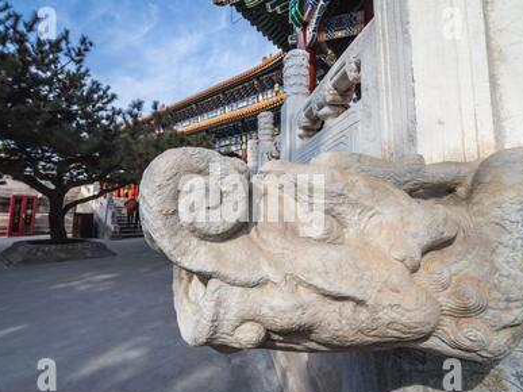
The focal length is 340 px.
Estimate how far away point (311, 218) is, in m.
2.449
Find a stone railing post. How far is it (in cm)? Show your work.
Pixel: (293, 99)
Endpoints: (287, 160), (299, 50)
Apparent size = √((299 - 287)² + (160 - 50)²) = 111 px
True size ≈ 152.8 cm
Distance = focal length × true size / apparent size = 340 × 152.8 / 111 = 468.0 cm
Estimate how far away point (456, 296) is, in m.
2.442
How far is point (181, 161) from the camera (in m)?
2.334
